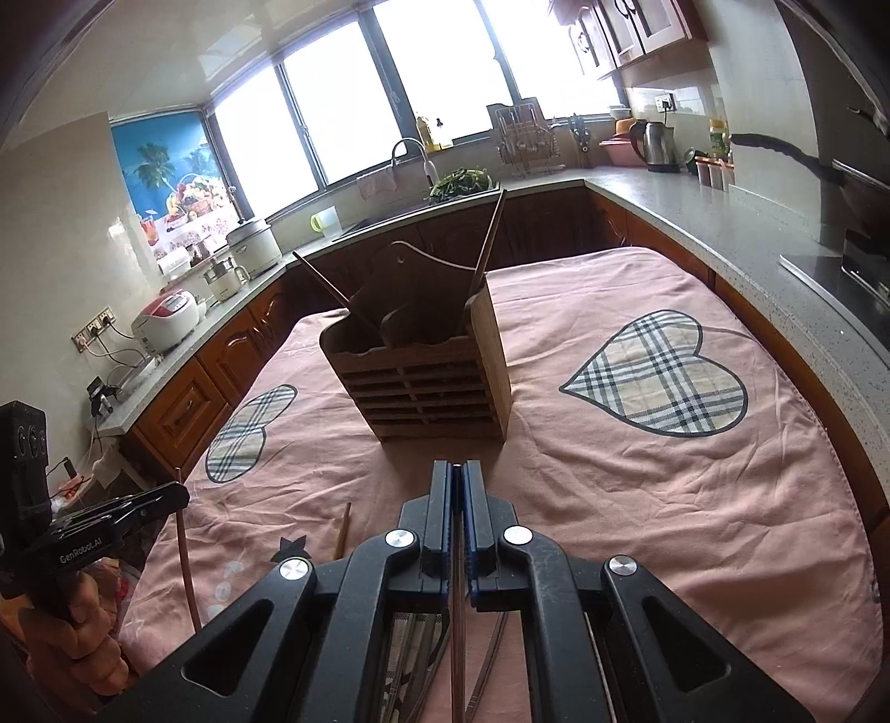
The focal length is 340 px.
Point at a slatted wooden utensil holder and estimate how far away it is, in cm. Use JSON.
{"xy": [421, 380], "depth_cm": 29.6}
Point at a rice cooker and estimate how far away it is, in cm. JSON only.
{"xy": [251, 242], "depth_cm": 147.6}
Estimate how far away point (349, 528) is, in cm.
28.5
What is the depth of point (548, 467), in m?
0.279
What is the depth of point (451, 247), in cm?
138.1
